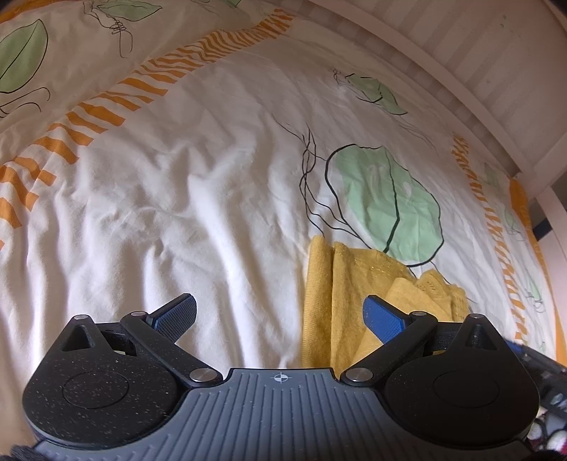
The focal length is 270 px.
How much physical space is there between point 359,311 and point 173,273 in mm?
165

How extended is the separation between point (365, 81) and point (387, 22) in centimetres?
33.9

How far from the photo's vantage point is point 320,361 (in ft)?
0.611

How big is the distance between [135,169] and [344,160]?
29.4 centimetres

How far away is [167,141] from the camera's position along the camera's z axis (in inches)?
9.92

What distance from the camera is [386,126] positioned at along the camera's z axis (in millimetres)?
554

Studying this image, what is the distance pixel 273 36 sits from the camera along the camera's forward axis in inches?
25.81

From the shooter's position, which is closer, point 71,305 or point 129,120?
point 71,305

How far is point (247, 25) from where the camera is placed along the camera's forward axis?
62.2 centimetres

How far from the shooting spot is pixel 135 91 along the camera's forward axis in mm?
278

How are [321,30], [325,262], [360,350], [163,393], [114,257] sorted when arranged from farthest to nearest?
[321,30] > [325,262] > [360,350] > [114,257] > [163,393]

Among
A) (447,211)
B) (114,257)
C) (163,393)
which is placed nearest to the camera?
(163,393)

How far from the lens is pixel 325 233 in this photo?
0.921 ft

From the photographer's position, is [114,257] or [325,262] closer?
[114,257]

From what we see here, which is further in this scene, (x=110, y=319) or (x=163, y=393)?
(x=110, y=319)

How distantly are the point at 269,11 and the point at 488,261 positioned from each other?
1.008 m

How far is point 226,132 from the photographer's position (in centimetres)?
29.7

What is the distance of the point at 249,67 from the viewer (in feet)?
1.430

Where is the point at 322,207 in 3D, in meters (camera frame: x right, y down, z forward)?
(0.048, -0.034, 0.303)

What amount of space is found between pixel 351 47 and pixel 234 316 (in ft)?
3.210

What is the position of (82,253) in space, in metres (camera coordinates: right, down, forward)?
(-0.147, 0.012, 0.154)

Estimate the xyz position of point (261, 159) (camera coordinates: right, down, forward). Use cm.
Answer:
(-2.2, -8.9, 29.3)

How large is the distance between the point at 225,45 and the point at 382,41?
2.212 feet
